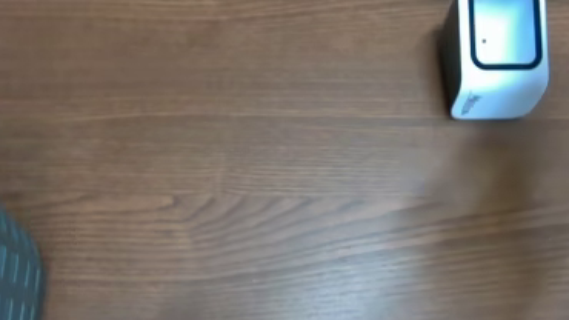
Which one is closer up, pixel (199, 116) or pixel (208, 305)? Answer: pixel (208, 305)
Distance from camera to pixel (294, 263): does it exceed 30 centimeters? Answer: Yes.
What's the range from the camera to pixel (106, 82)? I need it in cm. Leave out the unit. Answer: 53.9
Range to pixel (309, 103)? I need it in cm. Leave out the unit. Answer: 53.3
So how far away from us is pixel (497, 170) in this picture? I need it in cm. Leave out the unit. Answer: 50.7
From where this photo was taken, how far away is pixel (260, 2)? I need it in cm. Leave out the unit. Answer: 58.3
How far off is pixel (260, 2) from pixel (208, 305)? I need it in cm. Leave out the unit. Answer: 34.2
